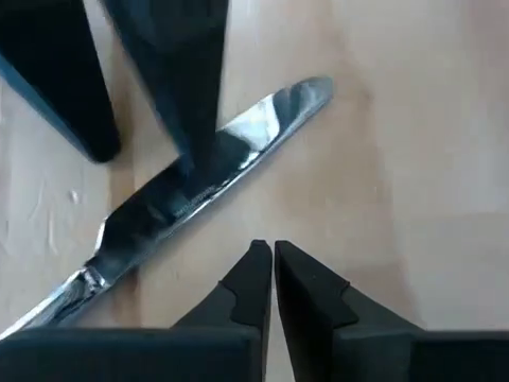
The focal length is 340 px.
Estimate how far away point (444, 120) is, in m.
0.139
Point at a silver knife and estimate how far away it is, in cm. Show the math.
Position in the image: (182, 190)
Endpoints: (119, 206), (154, 248)
Apparent span = √((154 - 119)² + (248 - 206)²) = 55 px
True span ≈ 2.0 cm
Depth = focal length · true span / apparent span = 340 · 2.0 / 55 = 12.4 cm
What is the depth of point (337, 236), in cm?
12.3
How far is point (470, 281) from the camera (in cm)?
12.1
